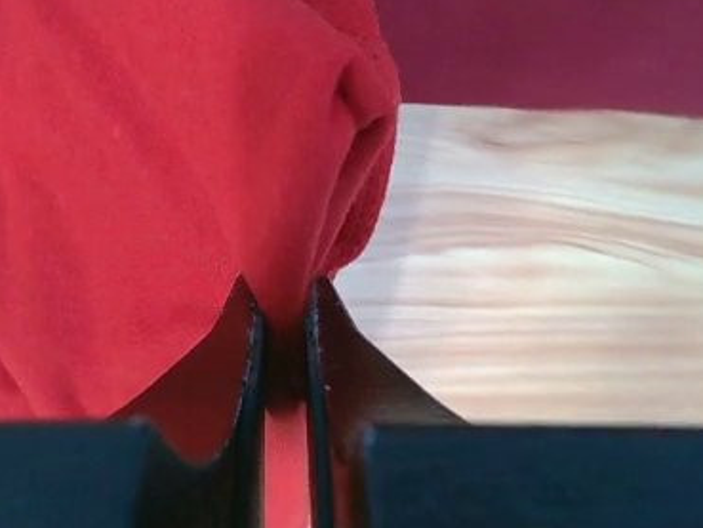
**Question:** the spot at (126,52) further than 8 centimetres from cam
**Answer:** Yes.

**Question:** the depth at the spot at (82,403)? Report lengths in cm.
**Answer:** Approximately 23.5 centimetres.

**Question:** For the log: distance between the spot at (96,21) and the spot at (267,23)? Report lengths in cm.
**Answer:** Approximately 6.6 centimetres.

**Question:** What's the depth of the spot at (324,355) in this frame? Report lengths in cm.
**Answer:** Approximately 10.2 centimetres.

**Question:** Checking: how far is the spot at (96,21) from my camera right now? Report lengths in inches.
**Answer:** Approximately 6.9 inches.

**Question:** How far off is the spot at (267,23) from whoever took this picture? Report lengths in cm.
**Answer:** Approximately 13.4 centimetres.

